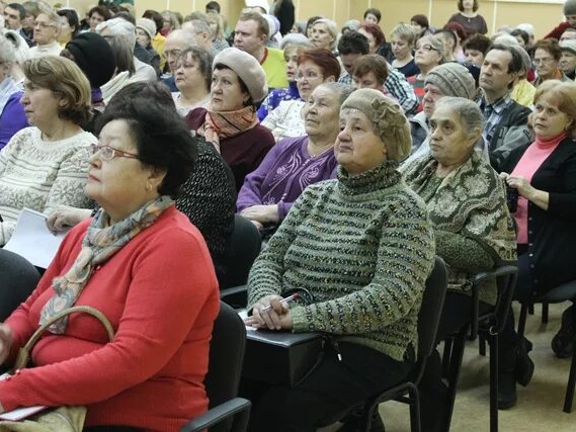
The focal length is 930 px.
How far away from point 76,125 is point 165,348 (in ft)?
5.94

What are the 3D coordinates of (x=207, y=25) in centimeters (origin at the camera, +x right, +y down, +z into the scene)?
(-61, -144, 703)

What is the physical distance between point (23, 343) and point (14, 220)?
4.60 feet

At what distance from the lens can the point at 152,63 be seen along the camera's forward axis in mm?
8080

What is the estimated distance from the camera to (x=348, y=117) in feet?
9.01

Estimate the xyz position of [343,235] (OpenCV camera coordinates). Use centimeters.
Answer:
(16, 5, 262)

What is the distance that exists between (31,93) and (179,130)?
152 cm

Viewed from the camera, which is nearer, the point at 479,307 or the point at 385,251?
the point at 385,251

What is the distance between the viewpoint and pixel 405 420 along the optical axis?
140 inches

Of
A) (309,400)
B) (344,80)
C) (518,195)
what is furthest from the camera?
(344,80)

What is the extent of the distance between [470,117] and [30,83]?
1.64m

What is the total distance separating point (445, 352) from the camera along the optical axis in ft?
12.0

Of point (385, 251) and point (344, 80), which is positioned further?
point (344, 80)

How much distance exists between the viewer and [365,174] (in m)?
2.66

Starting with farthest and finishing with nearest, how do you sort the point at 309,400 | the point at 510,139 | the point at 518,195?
1. the point at 510,139
2. the point at 518,195
3. the point at 309,400

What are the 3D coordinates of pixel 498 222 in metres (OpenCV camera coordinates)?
(0.75, 0.02, 3.34)

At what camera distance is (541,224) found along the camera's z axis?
12.8 ft

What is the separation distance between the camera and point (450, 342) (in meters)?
3.67

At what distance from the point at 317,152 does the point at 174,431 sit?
1994 mm

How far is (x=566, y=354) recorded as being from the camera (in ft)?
14.0

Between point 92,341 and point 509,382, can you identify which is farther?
point 509,382

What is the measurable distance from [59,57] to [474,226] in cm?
166

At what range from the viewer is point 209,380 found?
2060 millimetres
